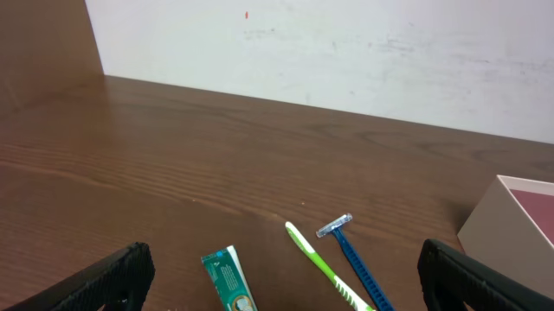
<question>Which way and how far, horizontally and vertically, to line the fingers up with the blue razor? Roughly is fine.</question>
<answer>right by 9 cm, down by 15 cm</answer>
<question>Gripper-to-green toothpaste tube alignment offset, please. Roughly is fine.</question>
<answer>left by 5 cm, down by 14 cm</answer>
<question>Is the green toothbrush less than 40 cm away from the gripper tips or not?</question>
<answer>yep</answer>
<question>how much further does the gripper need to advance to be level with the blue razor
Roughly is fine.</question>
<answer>10 cm</answer>
